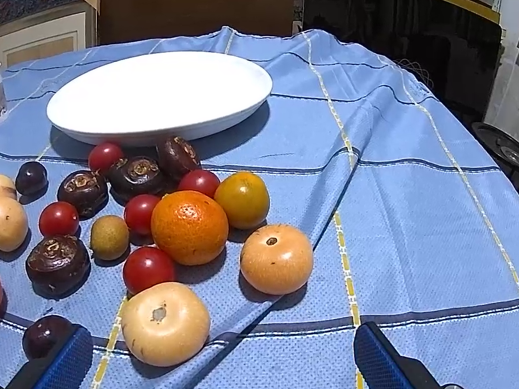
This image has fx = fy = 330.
Edge to edge, the peach-coloured fruit near (276, 259) spans 1.6 inches.
The camera depth at the pale round fruit near (166, 323) is 5.6 inches.
The peach-coloured fruit near (276, 259) and the pale round fruit near (166, 323) are 2.6 inches apart.
